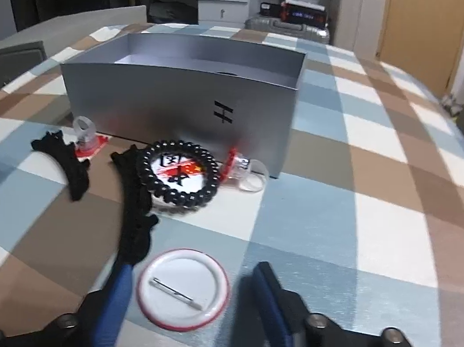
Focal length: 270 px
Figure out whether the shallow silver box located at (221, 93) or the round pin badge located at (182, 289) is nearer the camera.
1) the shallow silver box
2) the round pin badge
2
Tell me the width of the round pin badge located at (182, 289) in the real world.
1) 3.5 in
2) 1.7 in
2
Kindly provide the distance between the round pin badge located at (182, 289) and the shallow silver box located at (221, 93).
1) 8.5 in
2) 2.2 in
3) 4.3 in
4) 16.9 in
3
